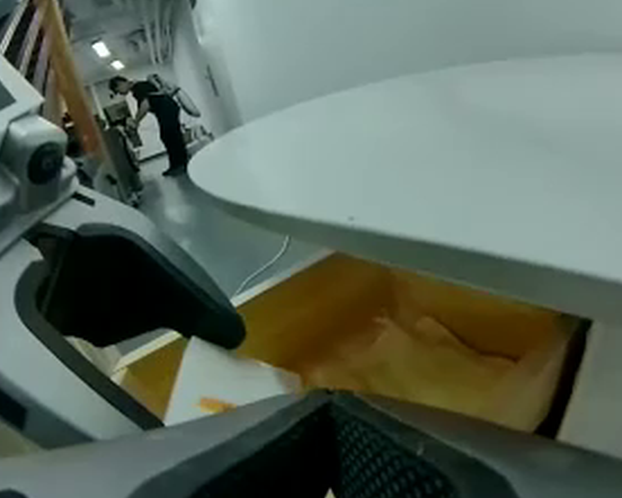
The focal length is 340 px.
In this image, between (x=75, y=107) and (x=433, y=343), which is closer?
(x=433, y=343)

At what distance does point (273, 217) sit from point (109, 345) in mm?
140

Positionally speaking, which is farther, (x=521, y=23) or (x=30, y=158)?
(x=521, y=23)

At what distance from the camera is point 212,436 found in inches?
3.02

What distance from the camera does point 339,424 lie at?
0.099 meters

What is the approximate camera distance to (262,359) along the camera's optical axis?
12.94 inches

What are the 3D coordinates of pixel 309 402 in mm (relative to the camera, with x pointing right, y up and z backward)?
(-1, -49, -104)

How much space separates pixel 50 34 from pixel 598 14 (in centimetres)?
346.8

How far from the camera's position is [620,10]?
333mm

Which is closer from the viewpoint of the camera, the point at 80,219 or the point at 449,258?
the point at 449,258

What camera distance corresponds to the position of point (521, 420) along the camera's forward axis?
0.569 ft

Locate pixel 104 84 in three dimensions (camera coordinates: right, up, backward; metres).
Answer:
(-2.876, 2.226, -4.057)

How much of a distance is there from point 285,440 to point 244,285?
173.1cm

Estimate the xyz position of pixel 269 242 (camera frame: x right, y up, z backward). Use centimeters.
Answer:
(-25.7, 4.1, -209.6)

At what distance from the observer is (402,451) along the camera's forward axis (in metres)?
0.070

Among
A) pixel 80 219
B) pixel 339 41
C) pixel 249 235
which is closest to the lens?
pixel 80 219

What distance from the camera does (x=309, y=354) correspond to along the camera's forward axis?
34.9 centimetres

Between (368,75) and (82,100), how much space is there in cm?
267.6

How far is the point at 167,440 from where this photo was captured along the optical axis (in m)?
0.071

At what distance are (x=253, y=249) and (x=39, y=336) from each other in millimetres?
1995

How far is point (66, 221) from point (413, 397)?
26.7 cm

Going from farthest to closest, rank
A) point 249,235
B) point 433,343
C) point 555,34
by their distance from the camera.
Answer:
point 249,235 → point 555,34 → point 433,343

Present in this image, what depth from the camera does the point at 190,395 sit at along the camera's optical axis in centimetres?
13.9
